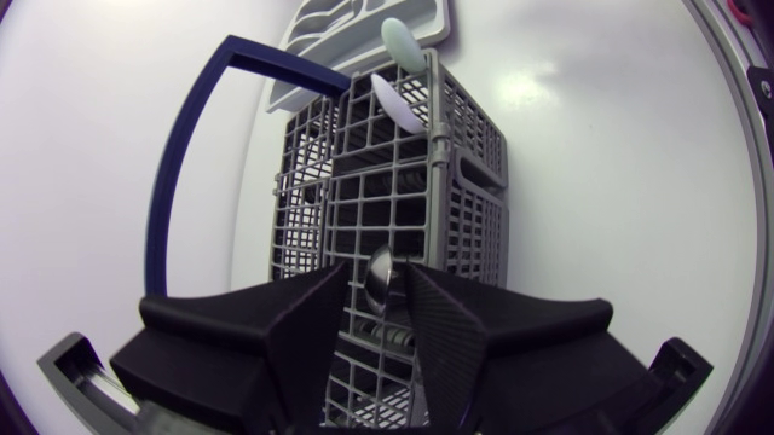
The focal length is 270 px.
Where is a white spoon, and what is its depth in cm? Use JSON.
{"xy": [393, 97], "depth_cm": 10.8}
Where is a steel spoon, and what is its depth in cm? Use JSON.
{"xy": [381, 272], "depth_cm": 10.2}
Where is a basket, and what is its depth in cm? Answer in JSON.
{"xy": [472, 206], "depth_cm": 14.0}
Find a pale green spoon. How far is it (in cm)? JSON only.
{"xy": [405, 42], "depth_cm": 11.8}
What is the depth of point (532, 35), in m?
0.199
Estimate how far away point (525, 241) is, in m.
0.186
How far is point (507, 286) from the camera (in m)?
0.188
